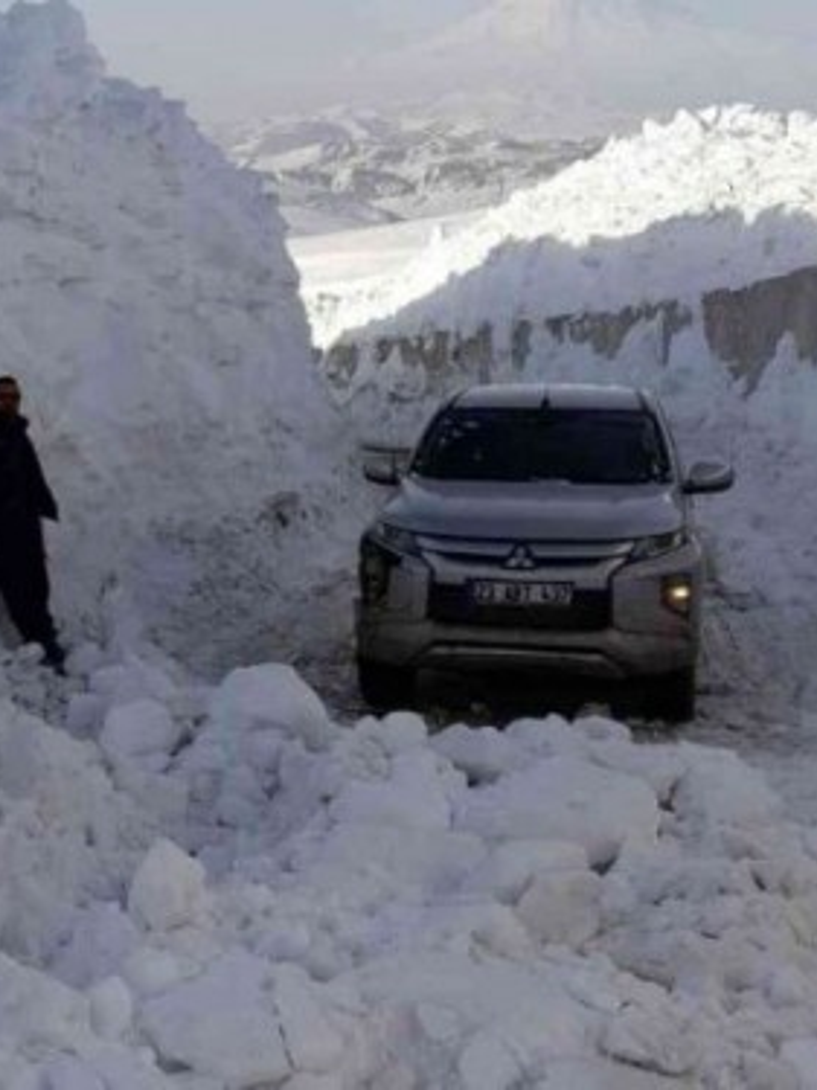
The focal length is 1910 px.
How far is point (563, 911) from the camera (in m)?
6.047
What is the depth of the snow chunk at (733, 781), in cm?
708.2
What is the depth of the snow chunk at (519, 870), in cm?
619.9
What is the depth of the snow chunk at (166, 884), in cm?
571.1
